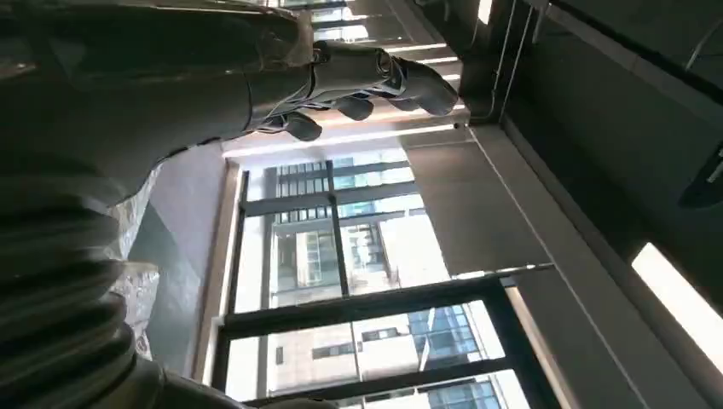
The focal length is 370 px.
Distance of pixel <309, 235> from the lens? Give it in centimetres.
Around 316.2 centimetres
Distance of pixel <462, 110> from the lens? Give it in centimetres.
Around 334.6 centimetres
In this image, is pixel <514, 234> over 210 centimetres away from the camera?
Yep
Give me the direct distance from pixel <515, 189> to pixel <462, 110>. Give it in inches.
Around 35.6 inches
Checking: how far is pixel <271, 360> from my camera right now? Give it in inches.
Around 98.0 inches
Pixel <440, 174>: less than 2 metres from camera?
Nope
